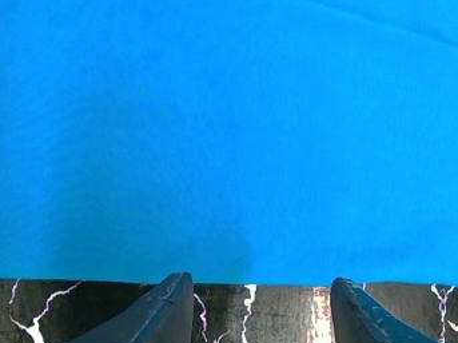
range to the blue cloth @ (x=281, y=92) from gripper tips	3.9 inches
